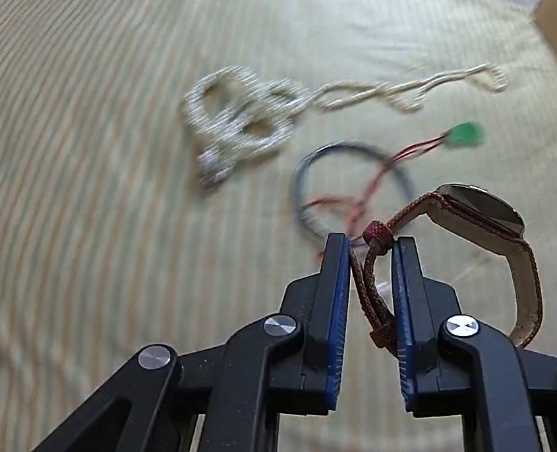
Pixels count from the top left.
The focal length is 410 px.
1. Is the distance from the camera to the wristwatch seen at <472, 220> smaller than the distance from the camera to the striped bedspread seen at <37, 190>? True or false?
true
2. Is the distance from the camera to the surface at <98, 248> smaller than the distance from the camera to the surface at <441, 101>? True or false?
true
3. Is the distance from the camera to the surface at <169, 158> smaller than the distance from the camera to the surface at <369, 423>? True or false?
false
4. Is the distance from the camera to the surface at <327, 304> smaller than the distance from the camera to the surface at <80, 91>? True or false?
true
5. How far does the camera sit from the surface at <528, 203>?
Measured from the camera, the surface at <528, 203> is 23.4 centimeters away.
